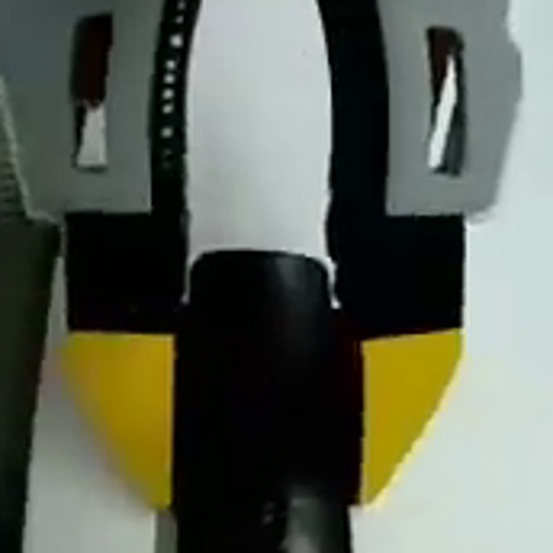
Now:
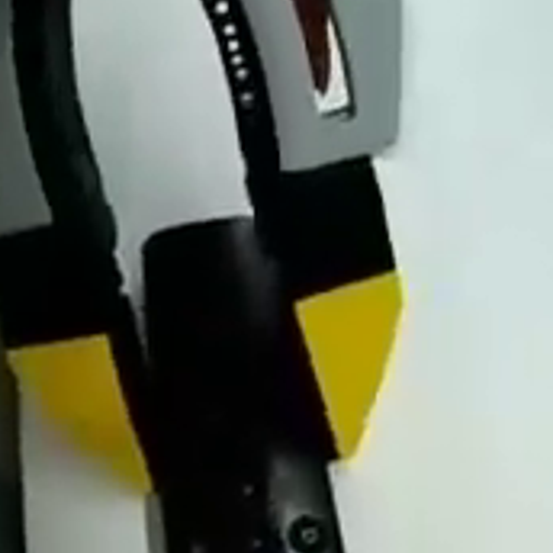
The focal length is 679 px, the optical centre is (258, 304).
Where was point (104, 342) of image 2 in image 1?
[168, 342]
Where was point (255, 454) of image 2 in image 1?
[279, 486]
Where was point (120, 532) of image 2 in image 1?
[123, 544]
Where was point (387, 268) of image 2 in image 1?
[454, 325]
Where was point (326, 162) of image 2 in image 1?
[424, 213]
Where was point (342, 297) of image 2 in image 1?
[406, 345]
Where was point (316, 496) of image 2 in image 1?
[334, 536]
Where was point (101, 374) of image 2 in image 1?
[156, 375]
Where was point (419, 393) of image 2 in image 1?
[441, 454]
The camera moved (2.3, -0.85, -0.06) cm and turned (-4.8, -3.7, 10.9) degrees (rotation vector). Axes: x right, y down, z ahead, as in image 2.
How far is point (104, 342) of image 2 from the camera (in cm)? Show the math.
Match in image 1: (168, 342)
Lens distortion: small
Corrected for the turn = (168, 342) rotated by (4.8, 3.7, -10.9) degrees = (216, 297)
Shift in x = 216 − 104 = 112 px
Pixels from centre = 216 − 258 = -42 px
Depth = (focal length × move right − pixels from centre × move ahead) / shift = (679 × 2.3 − (-42) × (-0.06)) / 112 = (1561.7 − 2.52) / 112 = 1559.18 / 112 = 13.9 cm
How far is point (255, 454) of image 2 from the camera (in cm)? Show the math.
Match in image 1: (279, 486)
Lens distortion: small
Corrected for the turn = (279, 486) rotated by (4.8, 3.7, -10.9) degrees = (350, 416)
Shift in x = 350 − 255 = 95 px
Pixels from centre = 350 − 258 = 92 px
Depth = (focal length × move right − pixels from centre × move ahead) / shift = (679 × 2.3 − 92 × (-0.06)) / 95 = (1561.7 − (-5.52)) / 95 = 1567.22 / 95 = 16.5 cm
